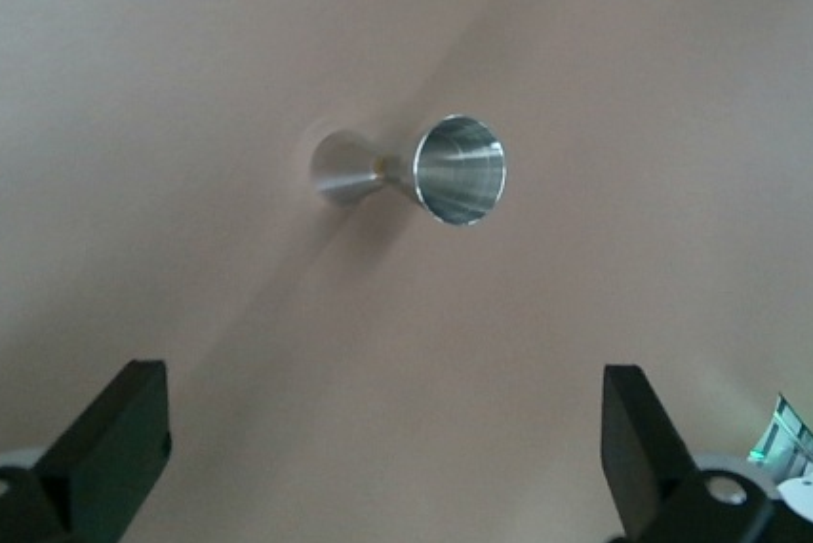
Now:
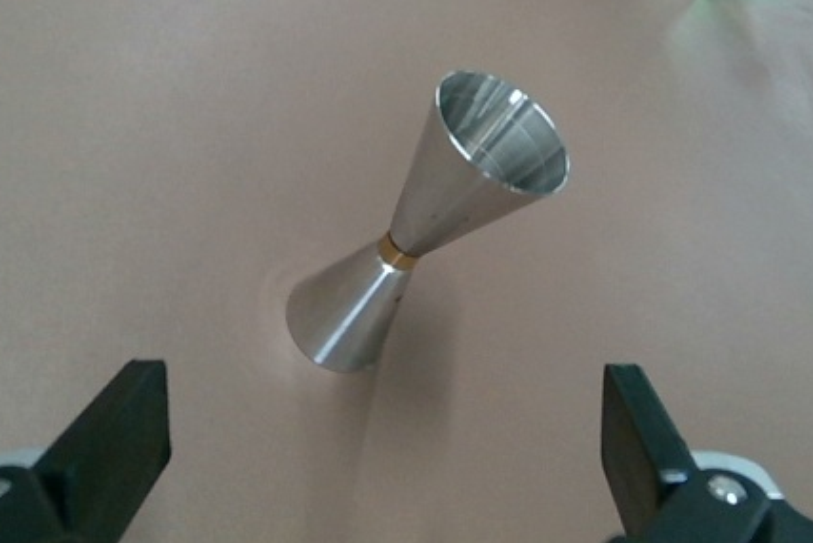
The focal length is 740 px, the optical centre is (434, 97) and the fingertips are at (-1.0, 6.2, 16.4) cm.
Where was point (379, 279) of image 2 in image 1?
[368, 177]
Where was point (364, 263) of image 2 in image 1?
[364, 161]
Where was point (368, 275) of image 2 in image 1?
[363, 170]
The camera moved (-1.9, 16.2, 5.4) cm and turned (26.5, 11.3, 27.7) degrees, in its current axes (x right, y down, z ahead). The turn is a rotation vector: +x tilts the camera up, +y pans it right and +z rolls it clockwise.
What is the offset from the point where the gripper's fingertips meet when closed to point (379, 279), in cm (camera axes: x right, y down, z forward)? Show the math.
Same point in image 1: (368, 177)
Lens distortion: small
With the camera's turn undone = (368, 177) rotated by (-26.5, -11.3, -27.7) degrees = (344, 637)
Parallax in y = 637 - 279 = 358 px
Pixels from centre = 637 - 97 = 540 px
Depth = (focal length * move down - pixels from centre * move ahead) / parallax = (740 * 16.2 - 540 * 5.4) / 358 = (11988 - 2916) / 358 = 9072 / 358 = 25.3 cm
Right of the camera = (x - centre x) * depth / focal length = (379 - 434) * 25.3 / 740 = -1.9 cm
Down from the camera = (y - centre y) * depth / focal length = (279 - 97) * 25.3 / 740 = 6.2 cm
Offset = (right, down, depth) - fingertips = (-1.9, 6.2, 25.3) - (-1.0, 6.2, 16.4) = (-0.9, 0.0, 8.9) cm
Would closing now pinch that exact spot? no
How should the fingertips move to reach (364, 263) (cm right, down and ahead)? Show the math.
Same point in image 1: (364, 161)
Lens distortion: small
With the camera's turn undone = (364, 161) rotated by (-26.5, -11.3, -27.7) degrees = (331, 619)
Parallax in y = 619 - 263 = 356 px
Pixels from centre = 619 - 97 = 522 px
Depth = (focal length * move down - pixels from centre * move ahead) / parallax = (740 * 16.2 - 522 * 5.4) / 356 = (11988 - 2818.8) / 356 = 9169.2 / 356 = 25.8 cm
Right of the camera = (x - centre x) * depth / focal length = (364 - 434) * 25.8 / 740 = -2.4 cm
Down from the camera = (y - centre y) * depth / focal length = (263 - 97) * 25.8 / 740 = 5.8 cm
Offset = (right, down, depth) - fingertips = (-2.4, 5.8, 25.8) - (-1.0, 6.2, 16.4) = (-1.4, -0.4, 9.4) cm
Would closing now pinch that exact spot? no
